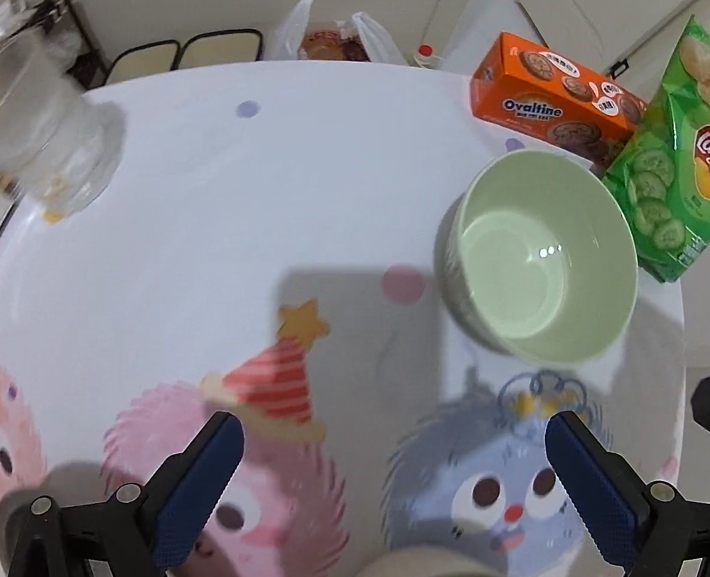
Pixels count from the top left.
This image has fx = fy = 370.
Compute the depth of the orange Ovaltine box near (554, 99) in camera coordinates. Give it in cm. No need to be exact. 19
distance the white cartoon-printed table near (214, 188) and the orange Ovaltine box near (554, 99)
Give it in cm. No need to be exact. 22
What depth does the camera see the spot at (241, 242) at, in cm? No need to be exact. 21
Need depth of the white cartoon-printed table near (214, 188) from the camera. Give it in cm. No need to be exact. 21
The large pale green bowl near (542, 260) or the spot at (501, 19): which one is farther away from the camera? spot at (501, 19)
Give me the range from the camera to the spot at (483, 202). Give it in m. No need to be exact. 0.21
